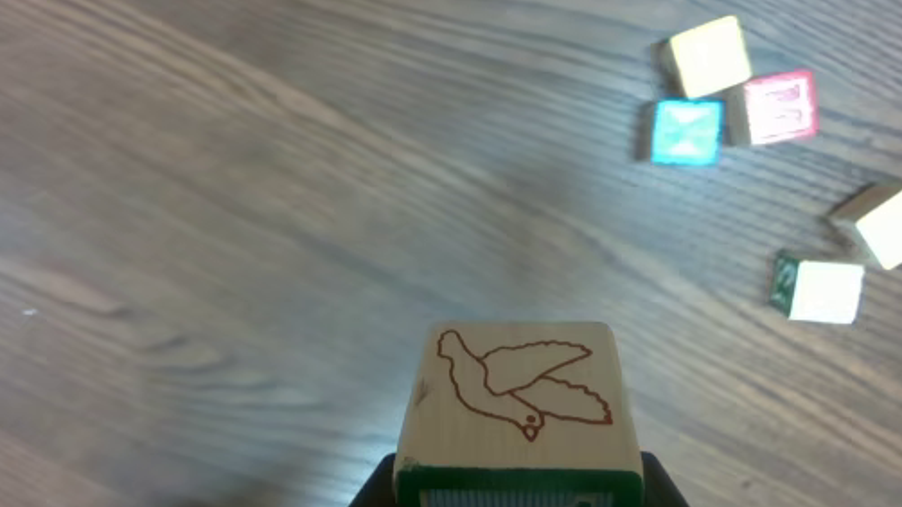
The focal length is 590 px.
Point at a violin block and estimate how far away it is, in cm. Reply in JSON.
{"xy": [516, 459], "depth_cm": 7.4}
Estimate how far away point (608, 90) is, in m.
0.305
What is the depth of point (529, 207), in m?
0.320
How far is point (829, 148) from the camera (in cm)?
30.4
